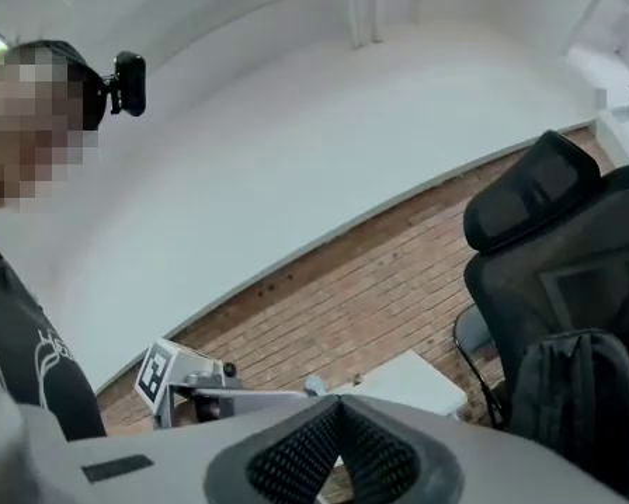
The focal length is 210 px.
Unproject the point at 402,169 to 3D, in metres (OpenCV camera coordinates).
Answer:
(0.418, -0.419, 0.972)

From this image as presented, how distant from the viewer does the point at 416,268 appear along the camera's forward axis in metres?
0.952

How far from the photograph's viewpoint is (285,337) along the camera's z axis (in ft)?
3.308

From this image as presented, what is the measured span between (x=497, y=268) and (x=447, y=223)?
624 millimetres

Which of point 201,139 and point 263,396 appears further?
point 201,139

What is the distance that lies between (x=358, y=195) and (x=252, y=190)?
1.796ft

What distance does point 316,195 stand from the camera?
1.026m

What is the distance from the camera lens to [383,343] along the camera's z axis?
0.896 m

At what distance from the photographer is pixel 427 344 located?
0.845 metres

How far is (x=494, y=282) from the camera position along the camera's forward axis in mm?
422

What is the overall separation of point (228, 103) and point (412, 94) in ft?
3.847

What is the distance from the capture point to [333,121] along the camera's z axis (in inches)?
44.26

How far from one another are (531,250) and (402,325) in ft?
2.217

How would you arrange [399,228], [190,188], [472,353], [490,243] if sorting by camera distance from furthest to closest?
[190,188], [399,228], [472,353], [490,243]

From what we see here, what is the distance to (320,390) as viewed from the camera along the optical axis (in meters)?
0.755

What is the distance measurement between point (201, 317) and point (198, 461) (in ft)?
4.311

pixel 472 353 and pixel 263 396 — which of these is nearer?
pixel 263 396

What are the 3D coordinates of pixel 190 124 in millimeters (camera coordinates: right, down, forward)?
(-860, -888, 1308)

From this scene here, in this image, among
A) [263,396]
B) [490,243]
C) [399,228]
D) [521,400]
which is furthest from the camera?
[399,228]

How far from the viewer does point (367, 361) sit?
890mm

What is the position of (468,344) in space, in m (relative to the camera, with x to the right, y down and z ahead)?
(0.663, 0.389, 0.715)

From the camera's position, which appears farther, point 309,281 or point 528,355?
point 309,281
